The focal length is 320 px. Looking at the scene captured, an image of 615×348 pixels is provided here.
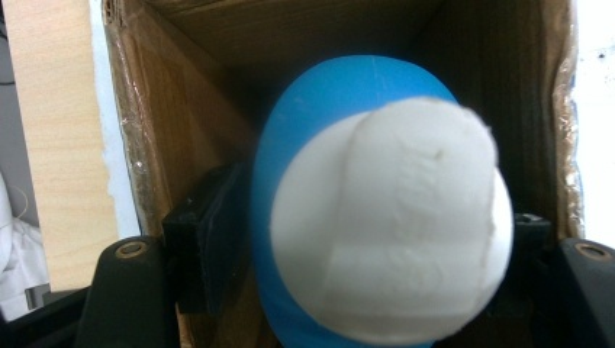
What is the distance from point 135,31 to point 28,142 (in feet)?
0.940

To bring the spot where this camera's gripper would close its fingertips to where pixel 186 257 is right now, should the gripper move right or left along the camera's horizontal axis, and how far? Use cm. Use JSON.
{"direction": "left", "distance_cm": 3.5}

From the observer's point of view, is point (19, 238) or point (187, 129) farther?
point (19, 238)

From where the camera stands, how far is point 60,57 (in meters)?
0.261

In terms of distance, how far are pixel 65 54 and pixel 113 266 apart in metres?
0.284

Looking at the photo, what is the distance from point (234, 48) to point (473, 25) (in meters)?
0.070

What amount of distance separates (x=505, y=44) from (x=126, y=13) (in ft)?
0.267

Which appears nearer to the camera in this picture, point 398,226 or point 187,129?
point 398,226

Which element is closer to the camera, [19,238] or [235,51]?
[235,51]

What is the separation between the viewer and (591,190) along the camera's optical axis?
224 millimetres

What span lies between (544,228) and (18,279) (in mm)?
1290

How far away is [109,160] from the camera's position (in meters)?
0.254

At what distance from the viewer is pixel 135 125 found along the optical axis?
6.6cm

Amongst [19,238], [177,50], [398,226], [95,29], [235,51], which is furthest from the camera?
[19,238]

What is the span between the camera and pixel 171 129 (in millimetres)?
77

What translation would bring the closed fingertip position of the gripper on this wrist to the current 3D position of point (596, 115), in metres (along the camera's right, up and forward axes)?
(0.195, 0.049, 0.108)

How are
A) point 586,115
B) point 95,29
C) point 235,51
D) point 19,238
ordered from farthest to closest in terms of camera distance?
point 19,238
point 95,29
point 586,115
point 235,51

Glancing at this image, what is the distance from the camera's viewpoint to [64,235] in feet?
0.882

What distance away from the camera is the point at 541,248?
0.067 m

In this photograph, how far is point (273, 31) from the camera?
9.4cm

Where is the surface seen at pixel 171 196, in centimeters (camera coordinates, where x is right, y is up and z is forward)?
(-3.2, -0.5, 7.5)

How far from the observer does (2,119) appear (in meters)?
0.942

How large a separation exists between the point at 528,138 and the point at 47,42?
0.344 m

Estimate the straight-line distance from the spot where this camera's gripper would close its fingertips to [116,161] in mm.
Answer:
215

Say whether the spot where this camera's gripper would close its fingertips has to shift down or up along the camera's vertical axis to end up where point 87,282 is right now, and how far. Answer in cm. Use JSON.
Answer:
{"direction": "down", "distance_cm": 8.5}

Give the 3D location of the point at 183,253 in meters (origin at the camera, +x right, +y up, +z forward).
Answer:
(-0.026, -0.016, 0.066)

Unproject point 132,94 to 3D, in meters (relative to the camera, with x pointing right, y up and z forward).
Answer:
(-0.036, 0.016, 0.065)
